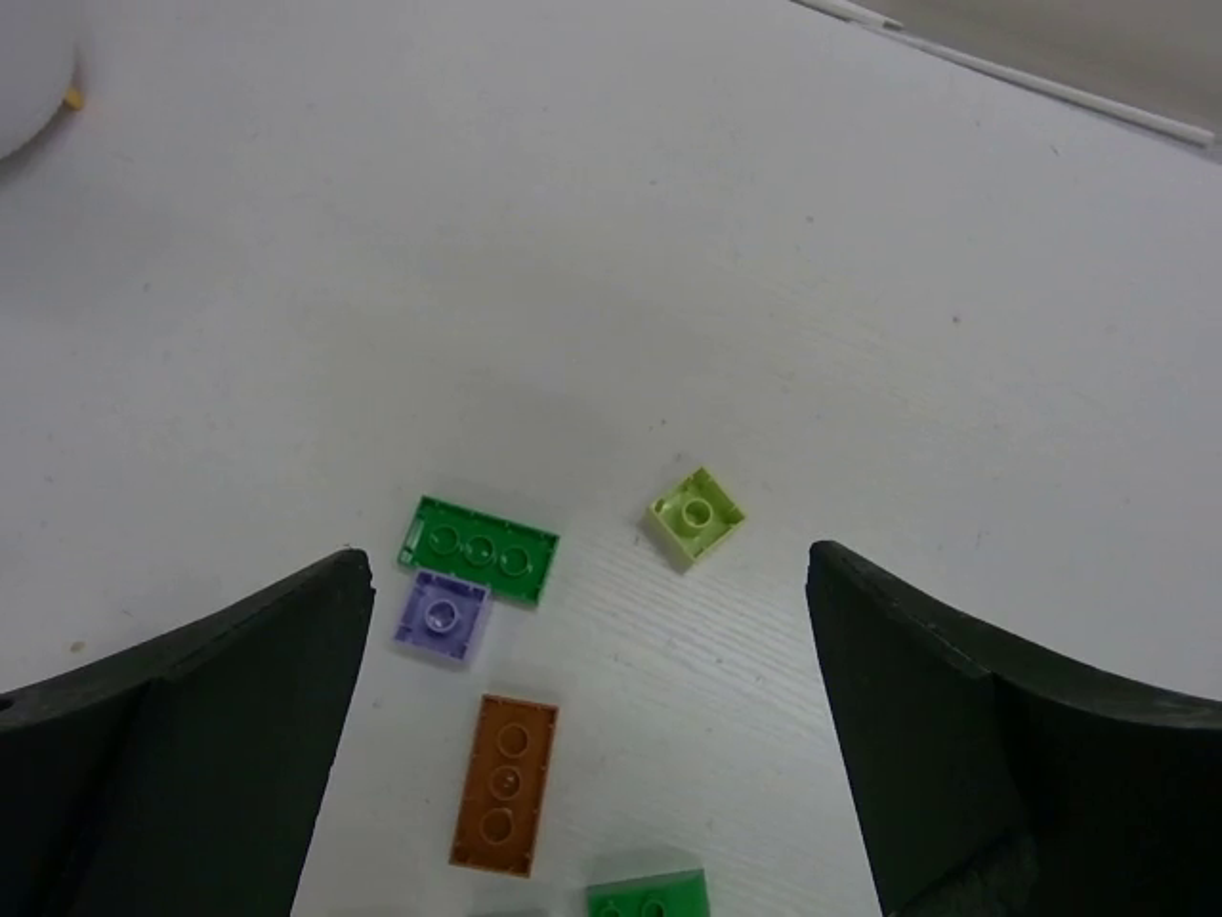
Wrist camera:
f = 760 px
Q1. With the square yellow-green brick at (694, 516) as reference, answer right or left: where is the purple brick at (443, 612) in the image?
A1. left

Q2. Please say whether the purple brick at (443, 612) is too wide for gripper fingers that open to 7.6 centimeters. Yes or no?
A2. no

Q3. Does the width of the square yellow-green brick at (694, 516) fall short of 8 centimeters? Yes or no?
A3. yes

